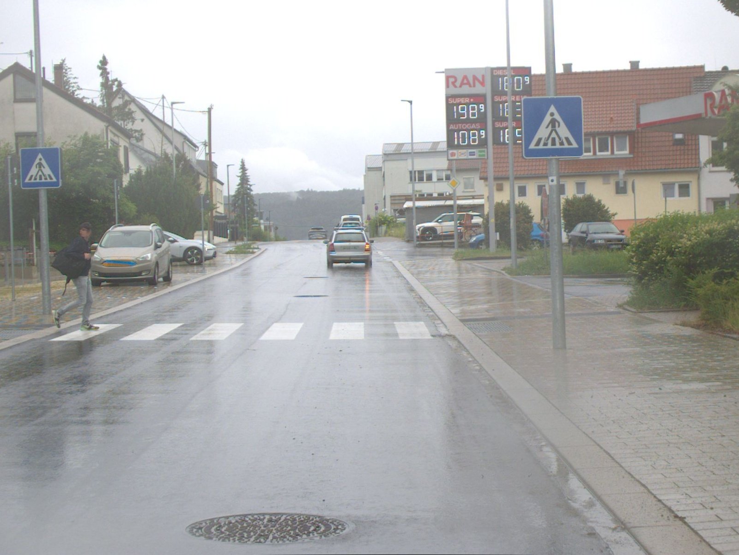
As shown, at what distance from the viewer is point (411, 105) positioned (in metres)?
19.5

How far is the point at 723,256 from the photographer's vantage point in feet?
85.5

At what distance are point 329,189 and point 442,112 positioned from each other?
169 centimetres

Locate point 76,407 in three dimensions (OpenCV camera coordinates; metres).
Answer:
(-5.47, 2.41, 29.64)

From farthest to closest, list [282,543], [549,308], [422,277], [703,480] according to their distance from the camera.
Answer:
[549,308]
[422,277]
[703,480]
[282,543]

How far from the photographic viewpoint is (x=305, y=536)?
313 inches

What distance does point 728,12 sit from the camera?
18.8 meters

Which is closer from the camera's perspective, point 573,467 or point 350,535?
point 350,535

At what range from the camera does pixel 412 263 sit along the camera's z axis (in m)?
19.5

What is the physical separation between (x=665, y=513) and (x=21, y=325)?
60.9ft

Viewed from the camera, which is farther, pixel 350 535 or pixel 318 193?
pixel 318 193

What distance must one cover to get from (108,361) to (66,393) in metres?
1.02

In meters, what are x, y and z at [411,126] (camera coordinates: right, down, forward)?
(0.52, -1.85, 19.47)

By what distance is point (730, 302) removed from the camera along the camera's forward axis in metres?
21.5

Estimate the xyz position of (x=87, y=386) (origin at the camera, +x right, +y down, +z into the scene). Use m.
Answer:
(-5.30, 2.04, 29.77)

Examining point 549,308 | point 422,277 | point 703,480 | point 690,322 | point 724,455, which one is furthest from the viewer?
point 549,308

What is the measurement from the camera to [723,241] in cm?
2599

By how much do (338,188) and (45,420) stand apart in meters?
12.1

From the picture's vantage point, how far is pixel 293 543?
795 cm

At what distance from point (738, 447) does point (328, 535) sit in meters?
3.73

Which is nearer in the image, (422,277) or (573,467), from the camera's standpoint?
(573,467)

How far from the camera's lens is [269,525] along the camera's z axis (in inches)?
330

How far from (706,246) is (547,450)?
51.3 feet
